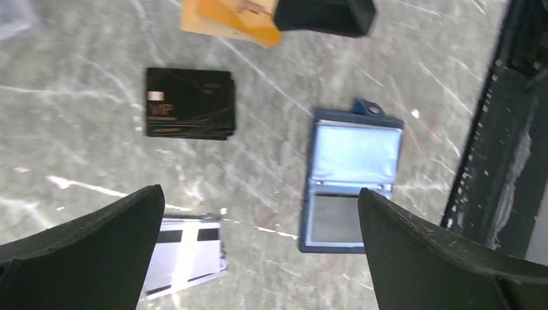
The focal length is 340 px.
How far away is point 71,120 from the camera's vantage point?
0.34m

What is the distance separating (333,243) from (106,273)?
30.9 centimetres

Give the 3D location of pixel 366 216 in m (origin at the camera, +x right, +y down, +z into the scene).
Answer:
(0.037, 0.024, 0.137)

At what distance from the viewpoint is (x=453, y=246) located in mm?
84

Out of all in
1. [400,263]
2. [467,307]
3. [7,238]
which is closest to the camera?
[467,307]

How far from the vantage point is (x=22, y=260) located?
2.69 inches

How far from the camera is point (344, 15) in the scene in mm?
202

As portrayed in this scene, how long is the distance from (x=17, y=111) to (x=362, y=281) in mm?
407

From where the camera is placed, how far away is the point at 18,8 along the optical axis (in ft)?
0.94

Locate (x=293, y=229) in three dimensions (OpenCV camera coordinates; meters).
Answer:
(0.021, 0.083, 0.382)

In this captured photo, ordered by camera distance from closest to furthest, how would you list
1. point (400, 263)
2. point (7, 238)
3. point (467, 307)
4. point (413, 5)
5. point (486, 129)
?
point (467, 307), point (400, 263), point (7, 238), point (413, 5), point (486, 129)

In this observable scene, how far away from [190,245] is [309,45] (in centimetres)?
24.6

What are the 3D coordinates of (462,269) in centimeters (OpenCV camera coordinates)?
(3.8, 2.3, 6.8)

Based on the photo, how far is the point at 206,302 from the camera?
0.37m

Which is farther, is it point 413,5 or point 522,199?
point 522,199

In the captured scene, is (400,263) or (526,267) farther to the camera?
(400,263)

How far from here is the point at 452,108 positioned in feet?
1.32

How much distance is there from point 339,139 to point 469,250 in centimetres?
29.1

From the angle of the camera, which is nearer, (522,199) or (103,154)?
(103,154)

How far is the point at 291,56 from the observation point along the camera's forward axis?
0.37 m

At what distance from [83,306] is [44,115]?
0.31 m

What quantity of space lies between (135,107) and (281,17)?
0.19 meters

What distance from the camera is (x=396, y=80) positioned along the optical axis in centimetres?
38.9
